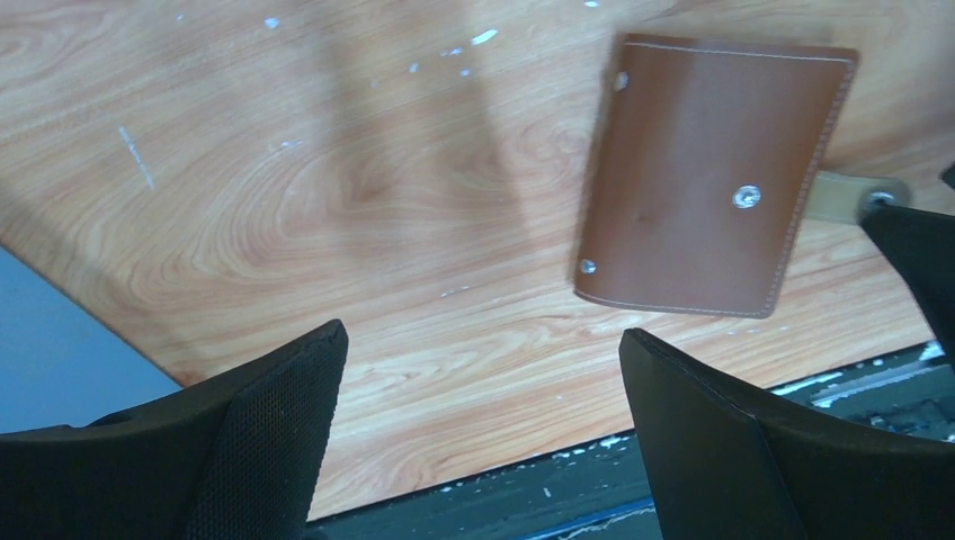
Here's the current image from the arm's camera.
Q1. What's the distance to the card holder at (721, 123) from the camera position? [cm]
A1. 17 cm

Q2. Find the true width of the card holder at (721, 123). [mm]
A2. 81 mm

